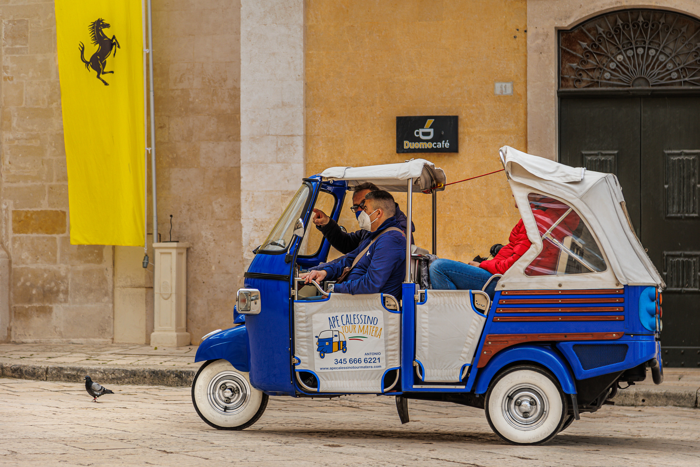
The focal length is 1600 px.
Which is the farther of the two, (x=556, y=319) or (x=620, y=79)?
(x=620, y=79)

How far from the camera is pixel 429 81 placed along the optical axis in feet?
67.3

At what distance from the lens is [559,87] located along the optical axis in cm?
2025

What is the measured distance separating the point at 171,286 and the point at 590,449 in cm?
1163

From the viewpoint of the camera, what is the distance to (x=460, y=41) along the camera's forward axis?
20391 millimetres

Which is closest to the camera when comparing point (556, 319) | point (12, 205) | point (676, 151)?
point (556, 319)

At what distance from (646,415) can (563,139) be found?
6424mm

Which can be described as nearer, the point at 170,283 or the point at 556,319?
the point at 556,319

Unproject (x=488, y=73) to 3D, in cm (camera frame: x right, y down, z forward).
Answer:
(176, -203, 2031)

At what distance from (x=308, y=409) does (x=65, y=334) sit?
351 inches

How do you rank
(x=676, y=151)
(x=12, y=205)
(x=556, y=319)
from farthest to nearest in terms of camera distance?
(x=12, y=205) → (x=676, y=151) → (x=556, y=319)

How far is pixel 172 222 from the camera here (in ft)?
74.1

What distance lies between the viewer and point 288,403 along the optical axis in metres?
15.6

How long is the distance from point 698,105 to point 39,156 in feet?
30.9

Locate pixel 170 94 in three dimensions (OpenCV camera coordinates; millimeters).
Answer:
(-2518, -1948, 22500)

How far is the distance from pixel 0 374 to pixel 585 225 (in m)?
9.82

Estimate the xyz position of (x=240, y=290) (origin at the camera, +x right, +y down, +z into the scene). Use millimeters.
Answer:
(-810, 418, 11812)

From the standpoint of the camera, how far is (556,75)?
2019cm

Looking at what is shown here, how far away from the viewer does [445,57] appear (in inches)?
805

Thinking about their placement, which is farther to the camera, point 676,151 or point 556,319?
point 676,151

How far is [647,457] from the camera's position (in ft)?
33.6

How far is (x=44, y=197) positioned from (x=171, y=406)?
902 centimetres

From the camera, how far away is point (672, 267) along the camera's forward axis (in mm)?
19594
